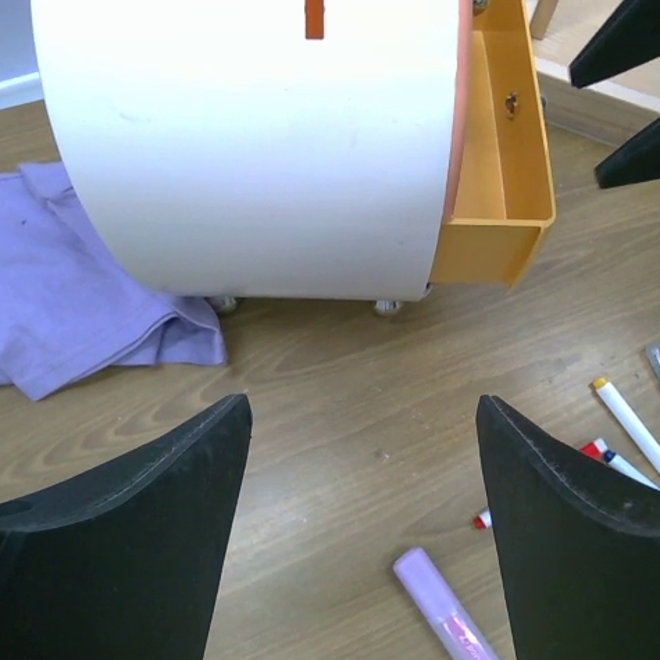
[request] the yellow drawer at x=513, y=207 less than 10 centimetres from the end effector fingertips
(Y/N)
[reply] N
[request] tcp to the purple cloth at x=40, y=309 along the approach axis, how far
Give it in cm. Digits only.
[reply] 17.7
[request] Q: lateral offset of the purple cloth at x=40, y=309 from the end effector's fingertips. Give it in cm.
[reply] 23.4 left
